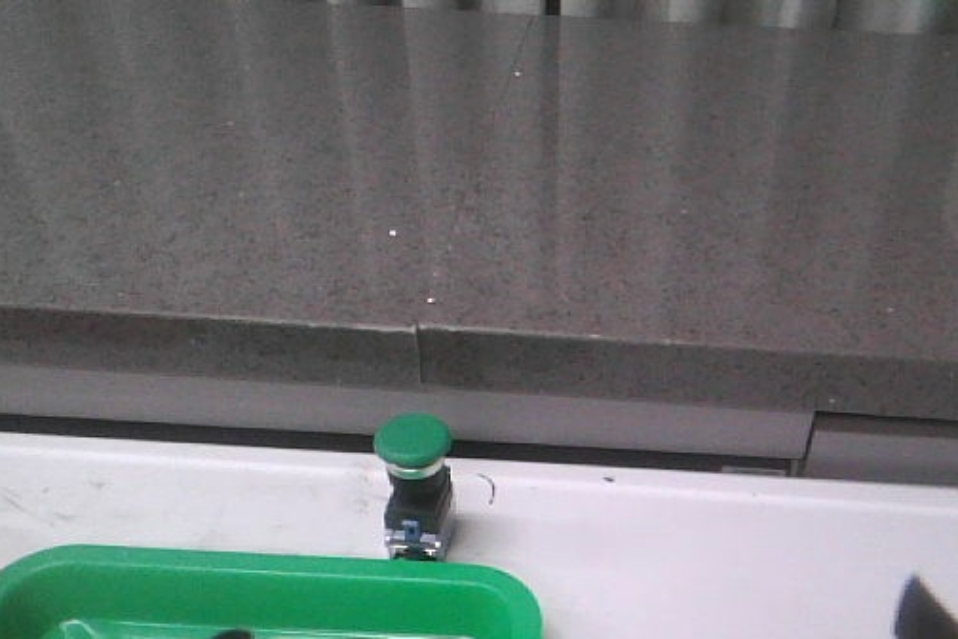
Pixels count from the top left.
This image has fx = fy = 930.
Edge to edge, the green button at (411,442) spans 0.037 m.
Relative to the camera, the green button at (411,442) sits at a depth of 0.461 m.
